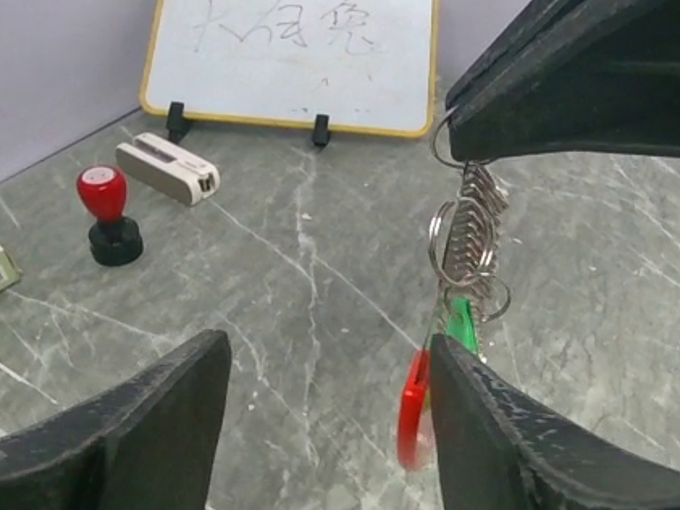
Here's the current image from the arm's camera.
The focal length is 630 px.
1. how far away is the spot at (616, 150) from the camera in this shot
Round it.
14 cm
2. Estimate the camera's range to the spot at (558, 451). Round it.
8 cm
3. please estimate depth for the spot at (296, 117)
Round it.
65 cm
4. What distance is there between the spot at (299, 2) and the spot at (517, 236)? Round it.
35 cm
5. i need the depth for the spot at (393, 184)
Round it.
61 cm
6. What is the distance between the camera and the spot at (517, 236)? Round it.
56 cm
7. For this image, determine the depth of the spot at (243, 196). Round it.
59 cm
